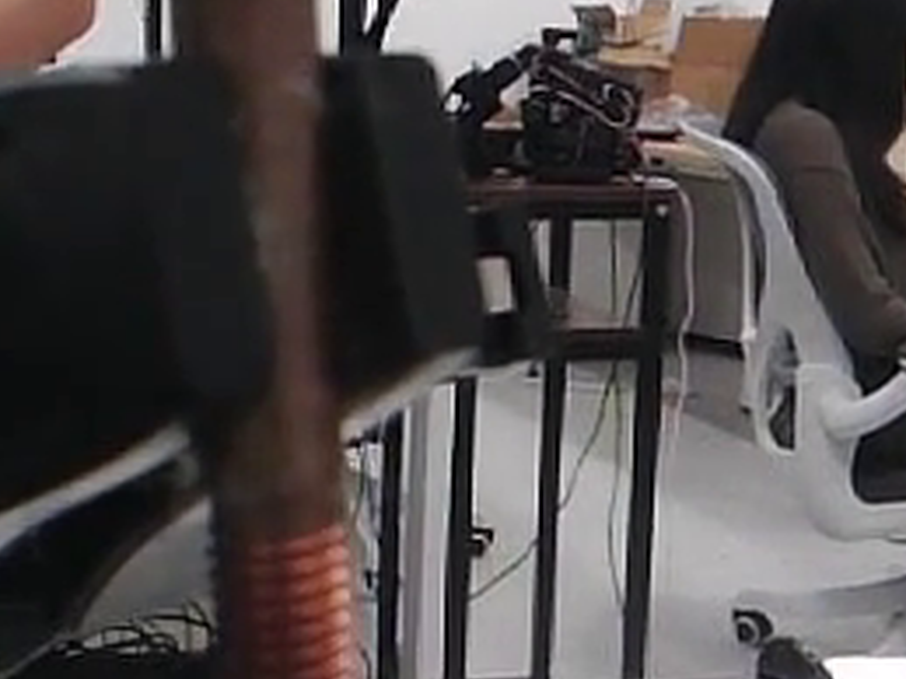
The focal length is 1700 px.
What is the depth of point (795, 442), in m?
2.714
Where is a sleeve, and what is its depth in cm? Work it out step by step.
Location: (872, 316)
Edge pixels: (772, 123), (901, 343)
Apparent size = √((901 - 772)² + (343 - 123)²) = 255 px
Physical size ≈ 38.5 cm
Depth = focal length · physical size / apparent size = 1700 · 38.5 / 255 = 256.7 cm
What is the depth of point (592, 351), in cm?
219.4
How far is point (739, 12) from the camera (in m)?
4.608
